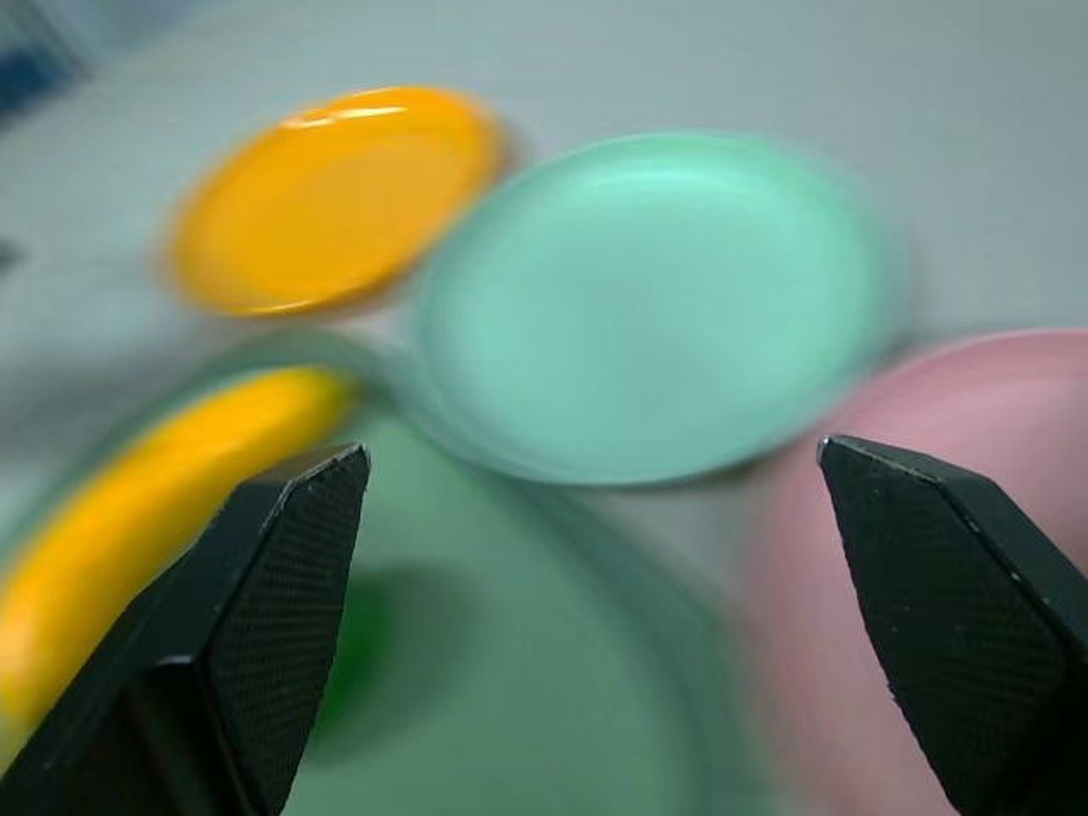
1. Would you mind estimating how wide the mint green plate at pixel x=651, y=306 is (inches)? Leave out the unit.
7.5
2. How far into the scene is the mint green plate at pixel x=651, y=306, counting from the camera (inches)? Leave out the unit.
10.5
